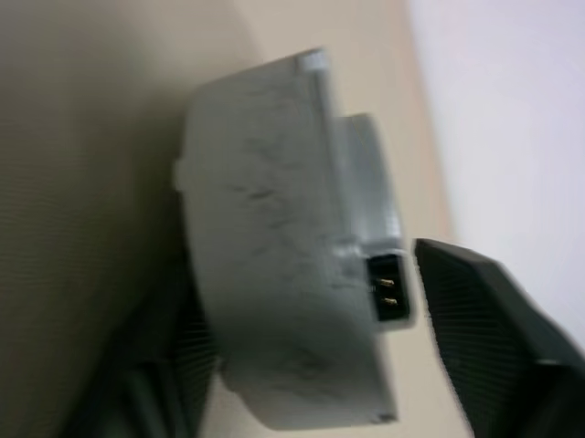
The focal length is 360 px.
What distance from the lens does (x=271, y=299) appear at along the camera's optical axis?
65 millimetres

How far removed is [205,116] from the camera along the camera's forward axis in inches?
2.94

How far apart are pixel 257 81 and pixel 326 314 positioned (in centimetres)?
4.9

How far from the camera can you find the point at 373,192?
7.5 centimetres

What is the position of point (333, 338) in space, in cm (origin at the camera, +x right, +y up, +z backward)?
(0.7, -2.2, -6.6)

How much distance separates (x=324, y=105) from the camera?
70mm

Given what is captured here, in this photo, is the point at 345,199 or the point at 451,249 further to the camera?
the point at 451,249

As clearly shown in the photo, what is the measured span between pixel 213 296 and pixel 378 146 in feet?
0.153

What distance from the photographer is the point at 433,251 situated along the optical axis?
91mm

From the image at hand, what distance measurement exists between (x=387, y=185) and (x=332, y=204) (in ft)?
0.061

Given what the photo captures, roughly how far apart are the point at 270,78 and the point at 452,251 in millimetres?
59

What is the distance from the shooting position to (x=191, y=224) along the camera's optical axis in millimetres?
67

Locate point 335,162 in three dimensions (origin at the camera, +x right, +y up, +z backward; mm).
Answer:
(8, 11, -66)

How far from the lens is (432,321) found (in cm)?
9.1

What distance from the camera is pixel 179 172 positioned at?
71 millimetres

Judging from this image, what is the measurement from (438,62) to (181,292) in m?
0.431

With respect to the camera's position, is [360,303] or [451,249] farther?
[451,249]

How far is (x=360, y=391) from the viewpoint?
2.81 inches

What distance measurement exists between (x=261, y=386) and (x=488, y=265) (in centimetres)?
5.4

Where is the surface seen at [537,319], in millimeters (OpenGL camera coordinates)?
(45, -18, -65)
